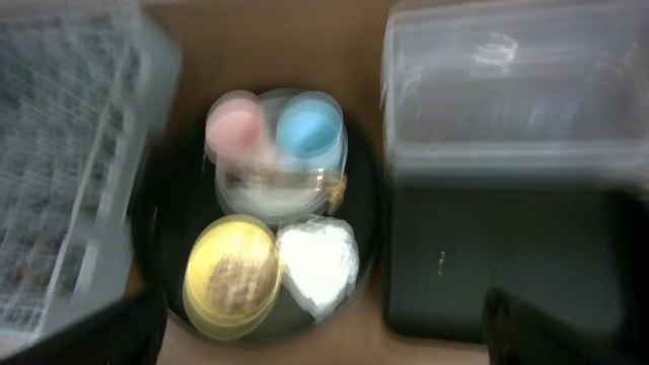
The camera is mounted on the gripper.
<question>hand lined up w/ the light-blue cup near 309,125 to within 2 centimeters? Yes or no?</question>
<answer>No.</answer>
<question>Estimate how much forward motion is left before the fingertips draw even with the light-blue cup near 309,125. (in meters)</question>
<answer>0.321</answer>
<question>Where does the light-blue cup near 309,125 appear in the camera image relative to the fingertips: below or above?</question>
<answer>Above.</answer>
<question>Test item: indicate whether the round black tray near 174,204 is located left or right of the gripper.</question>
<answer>left</answer>
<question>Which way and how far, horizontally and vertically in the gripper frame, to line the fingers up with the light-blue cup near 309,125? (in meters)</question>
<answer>0.016 left; 0.033 down</answer>
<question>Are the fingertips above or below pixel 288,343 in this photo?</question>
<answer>Above.</answer>
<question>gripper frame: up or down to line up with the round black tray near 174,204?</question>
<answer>down</answer>
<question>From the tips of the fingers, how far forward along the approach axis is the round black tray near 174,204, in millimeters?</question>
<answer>355</answer>
